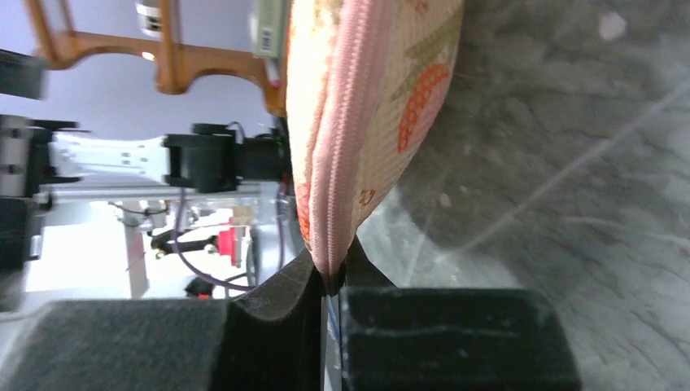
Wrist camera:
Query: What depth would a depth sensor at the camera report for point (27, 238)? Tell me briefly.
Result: Estimated at 0.192 m.
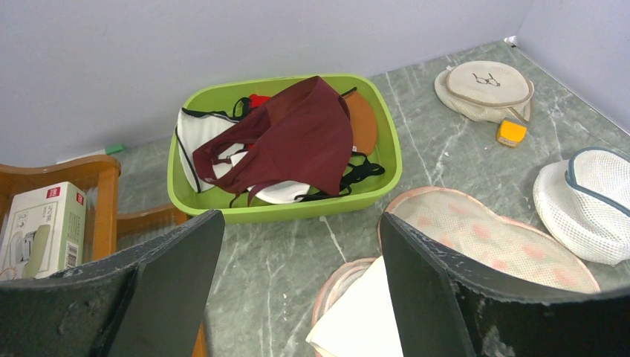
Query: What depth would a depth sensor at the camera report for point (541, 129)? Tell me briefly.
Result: Estimated at 0.617 m.
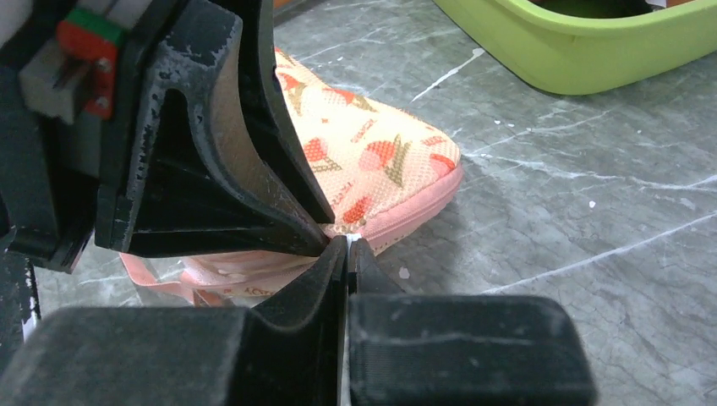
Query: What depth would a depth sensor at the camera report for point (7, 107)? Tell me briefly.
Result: Estimated at 0.062 m.
